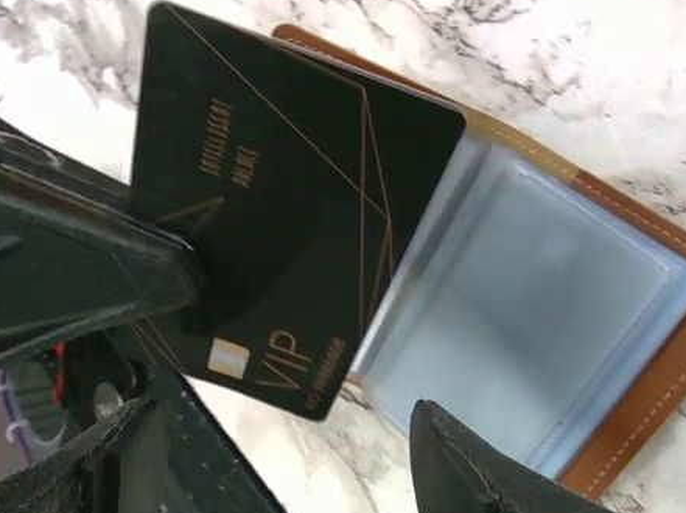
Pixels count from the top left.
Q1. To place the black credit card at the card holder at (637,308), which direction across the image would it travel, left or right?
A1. Right.

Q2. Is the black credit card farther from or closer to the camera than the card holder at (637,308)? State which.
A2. Closer.

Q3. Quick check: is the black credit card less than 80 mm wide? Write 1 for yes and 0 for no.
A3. 1

